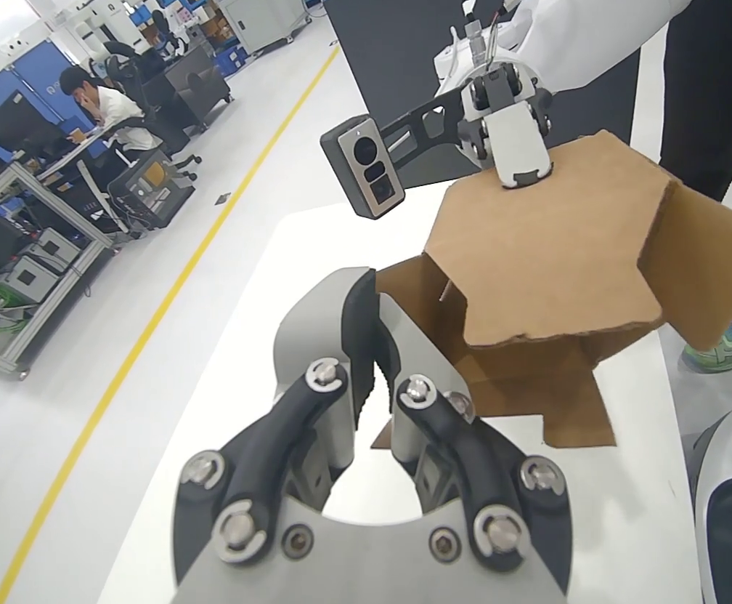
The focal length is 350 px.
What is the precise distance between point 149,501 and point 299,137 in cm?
267.6

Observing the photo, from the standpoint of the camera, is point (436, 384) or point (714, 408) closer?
point (436, 384)

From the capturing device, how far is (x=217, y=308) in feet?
5.741

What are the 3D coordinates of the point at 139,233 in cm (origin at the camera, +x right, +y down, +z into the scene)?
(-179.1, -53.8, 269.4)

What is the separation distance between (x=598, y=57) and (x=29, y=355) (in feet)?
11.024

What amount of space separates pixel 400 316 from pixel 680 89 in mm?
864

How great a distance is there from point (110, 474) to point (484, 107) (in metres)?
1.836

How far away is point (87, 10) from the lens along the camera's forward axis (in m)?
3.010

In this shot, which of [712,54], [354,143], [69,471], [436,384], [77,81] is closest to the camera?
[436,384]

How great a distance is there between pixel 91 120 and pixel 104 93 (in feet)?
0.934

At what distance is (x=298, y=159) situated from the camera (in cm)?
240.8

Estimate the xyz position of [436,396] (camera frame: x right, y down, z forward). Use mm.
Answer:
(17, 24, 86)

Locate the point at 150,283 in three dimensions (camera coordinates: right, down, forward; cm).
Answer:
(-138.5, -12.1, 220.7)

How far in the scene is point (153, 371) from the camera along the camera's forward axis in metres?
1.663

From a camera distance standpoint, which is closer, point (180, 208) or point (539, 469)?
point (539, 469)

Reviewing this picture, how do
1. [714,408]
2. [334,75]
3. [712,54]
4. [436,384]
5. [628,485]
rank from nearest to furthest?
[436,384] → [628,485] → [712,54] → [714,408] → [334,75]

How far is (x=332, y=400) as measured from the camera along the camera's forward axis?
0.270 feet

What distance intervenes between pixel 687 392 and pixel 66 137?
3.584m

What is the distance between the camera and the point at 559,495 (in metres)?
0.065

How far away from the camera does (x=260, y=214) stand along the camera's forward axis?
2149mm

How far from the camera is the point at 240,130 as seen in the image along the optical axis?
334.3 cm

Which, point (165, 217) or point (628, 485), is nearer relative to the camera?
point (628, 485)

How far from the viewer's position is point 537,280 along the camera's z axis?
0.095m
